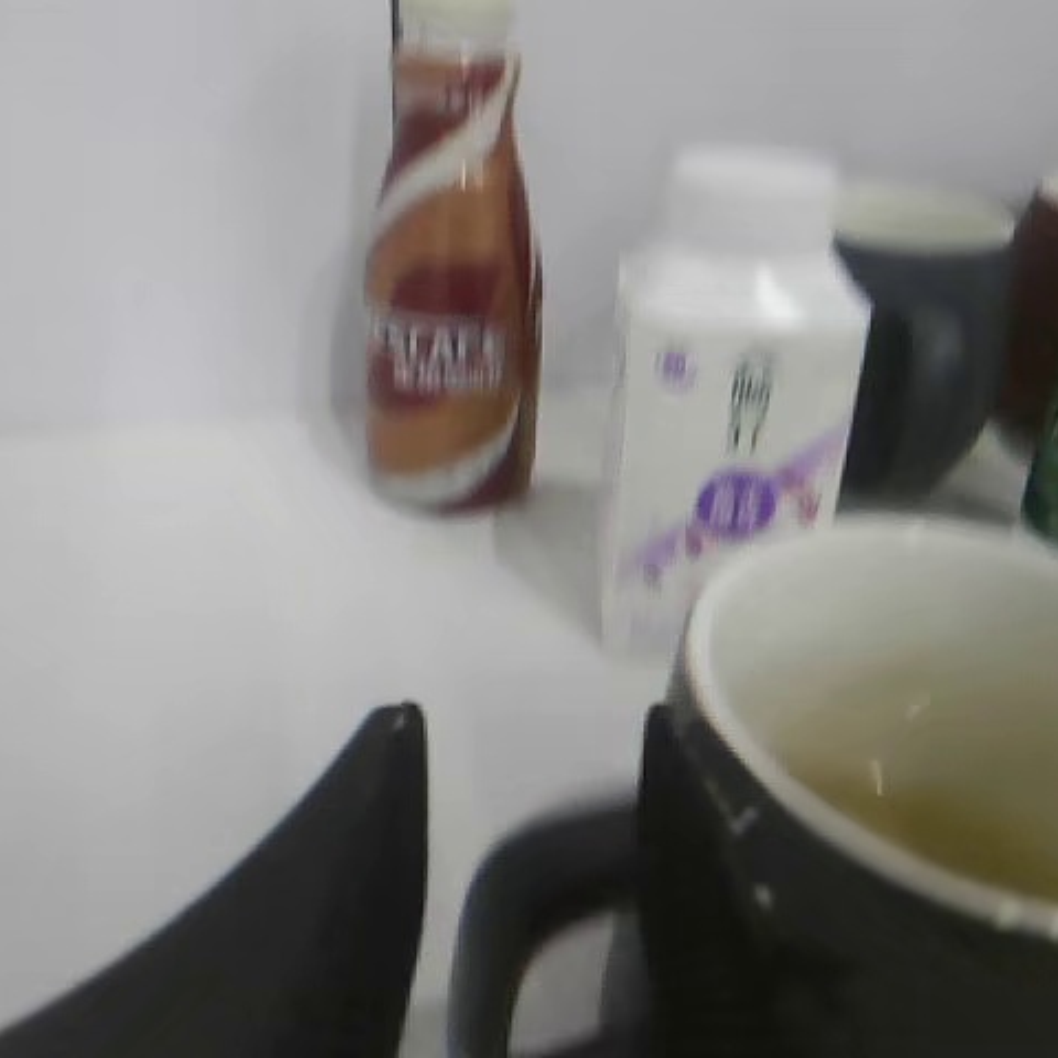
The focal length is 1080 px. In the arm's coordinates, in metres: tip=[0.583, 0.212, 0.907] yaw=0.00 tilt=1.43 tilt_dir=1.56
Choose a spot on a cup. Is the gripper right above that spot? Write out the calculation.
Cup: pixel (840, 968)
Where the gripper would land: (512, 919)
Error right in the image ≈ 0.017 m
Error up in the image ≈ -0.044 m
Image right, in the arm's axes = (cos(yaw), sin(yaw)) = (cos(0.00), sin(0.00)) = (1.000, 0.000)
Image up, in the arm's axes = (-sin(yaw), cos(yaw)) = (0.000, 1.000)
Move = error right × image right + error up × image up = 0.017 × (1.000, 0.000) + (-0.044) × (0.000, 1.000) = (0.017, -0.044) m
Target = tip + move = (0.583, 0.212) + (0.017, -0.044) = (0.600, 0.168) m
Distance to move = √(0.017² + (-0.044)²) = 0.047 m
Lined up (within 0.02 m)? 0.047 ≥ 0.02, so no
